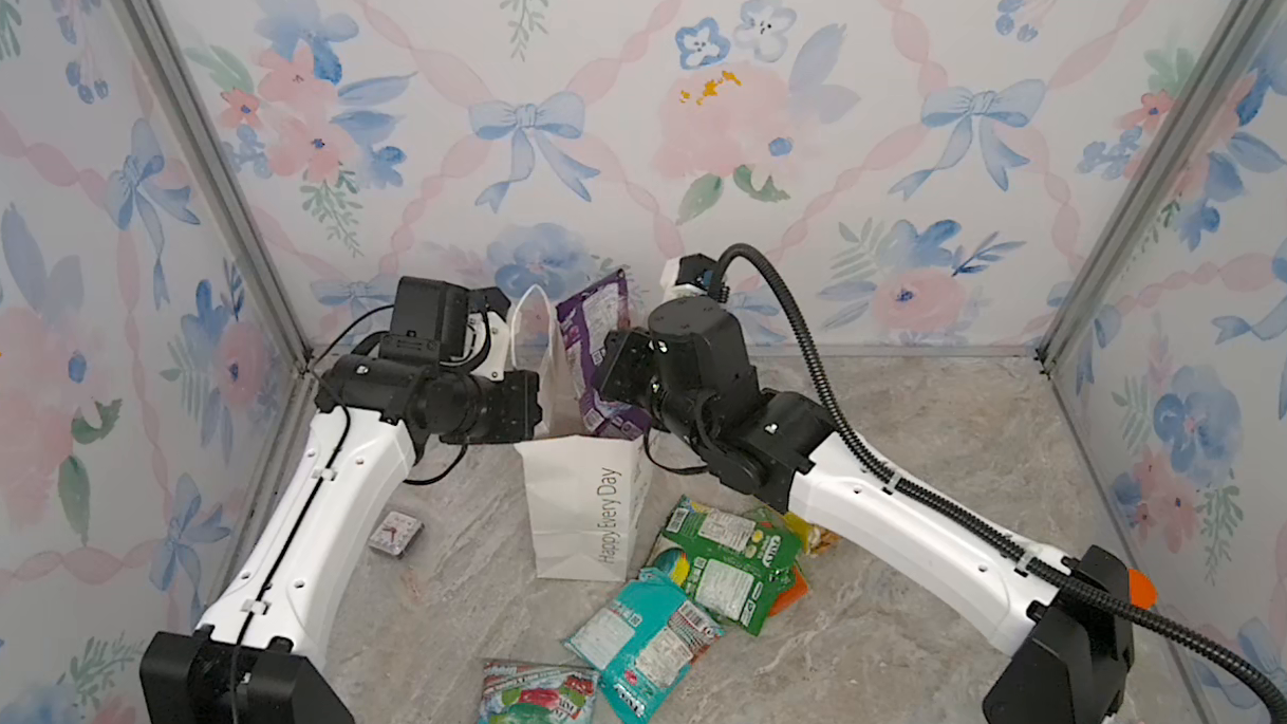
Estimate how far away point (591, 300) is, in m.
0.833
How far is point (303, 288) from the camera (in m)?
1.173
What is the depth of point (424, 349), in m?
0.625
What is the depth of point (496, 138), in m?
1.000
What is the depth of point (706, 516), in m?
0.991
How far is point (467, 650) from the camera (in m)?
0.928
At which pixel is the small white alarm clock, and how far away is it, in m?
(398, 532), 0.998 m
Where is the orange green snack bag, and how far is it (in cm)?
(800, 589), 96.0 cm
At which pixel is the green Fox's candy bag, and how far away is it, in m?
(737, 563), 0.946 m
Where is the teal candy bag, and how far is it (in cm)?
(650, 639), 89.6 cm
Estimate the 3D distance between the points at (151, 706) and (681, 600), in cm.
58.8
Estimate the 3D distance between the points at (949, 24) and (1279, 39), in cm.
33.9
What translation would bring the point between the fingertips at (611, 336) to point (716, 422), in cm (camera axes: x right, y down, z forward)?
8.6, 8.9, -18.8
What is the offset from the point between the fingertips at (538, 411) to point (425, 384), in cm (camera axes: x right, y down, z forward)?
-5.4, -1.3, -25.0
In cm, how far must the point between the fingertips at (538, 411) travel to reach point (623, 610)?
25.9
